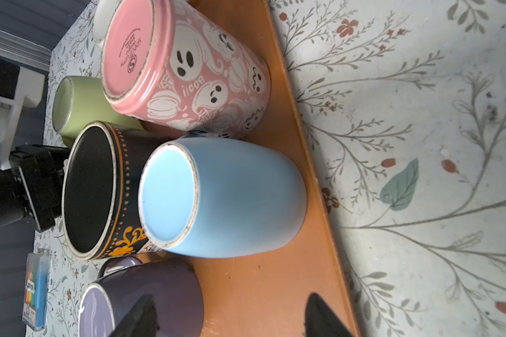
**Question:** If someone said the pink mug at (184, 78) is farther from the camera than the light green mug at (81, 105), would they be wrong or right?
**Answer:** wrong

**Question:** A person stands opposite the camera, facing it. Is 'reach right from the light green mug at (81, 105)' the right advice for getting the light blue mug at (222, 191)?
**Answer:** no

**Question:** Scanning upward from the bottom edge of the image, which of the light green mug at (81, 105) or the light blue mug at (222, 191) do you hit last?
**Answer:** the light green mug

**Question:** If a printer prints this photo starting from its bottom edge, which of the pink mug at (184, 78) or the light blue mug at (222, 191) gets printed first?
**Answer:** the light blue mug

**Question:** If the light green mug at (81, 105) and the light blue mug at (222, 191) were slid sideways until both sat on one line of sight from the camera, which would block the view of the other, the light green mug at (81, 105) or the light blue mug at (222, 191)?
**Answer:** the light blue mug

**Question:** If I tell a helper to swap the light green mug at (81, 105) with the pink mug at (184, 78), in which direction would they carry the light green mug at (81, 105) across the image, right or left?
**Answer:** right

